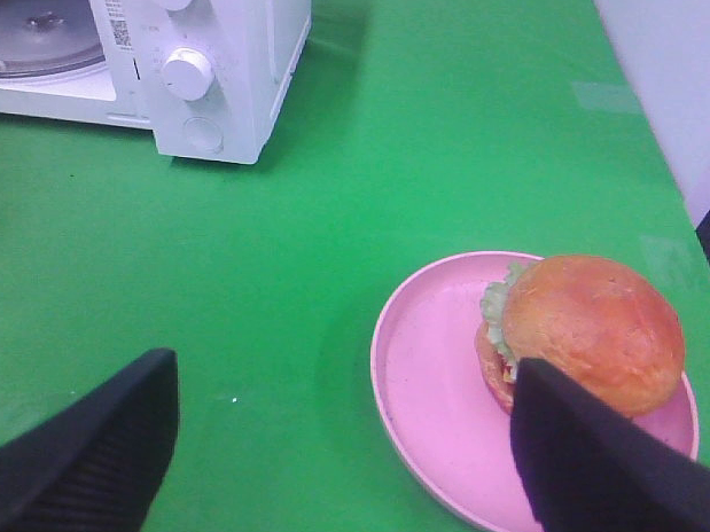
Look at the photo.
nearer the camera? point x=609, y=373 or point x=197, y=412
Answer:
point x=609, y=373
Depth estimate for point x=408, y=289, please. (Unit: mm)
Answer:
419 mm
Would point x=508, y=494 be farther from the viewpoint than point x=147, y=364? True or false?
Answer:
true
What is the direct line distance between point x=609, y=373 and point x=351, y=409 (mm)?
Answer:
156 mm
Estimate how far from the lens point x=351, y=409 is. (Unit: mm)
Answer:
375 mm
Find the depth of point x=254, y=519. (Unit: mm)
Answer:
331 mm
